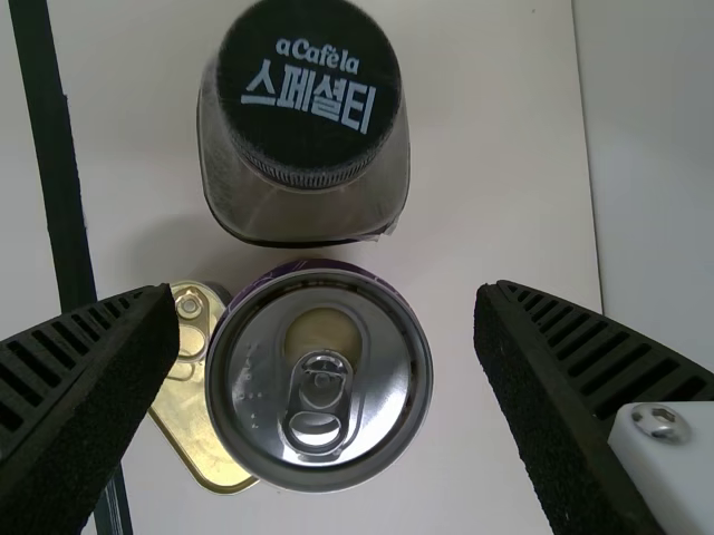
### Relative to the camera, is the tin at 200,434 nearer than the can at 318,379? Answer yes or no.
no

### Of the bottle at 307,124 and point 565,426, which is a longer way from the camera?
the bottle at 307,124

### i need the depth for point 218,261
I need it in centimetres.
24.8 cm

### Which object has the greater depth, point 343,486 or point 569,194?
point 569,194

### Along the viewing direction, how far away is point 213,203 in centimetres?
13.2 cm

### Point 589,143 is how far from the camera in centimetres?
27.7 cm

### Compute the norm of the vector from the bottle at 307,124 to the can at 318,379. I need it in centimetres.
5.8 cm

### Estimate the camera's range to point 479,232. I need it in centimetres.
26.8 cm

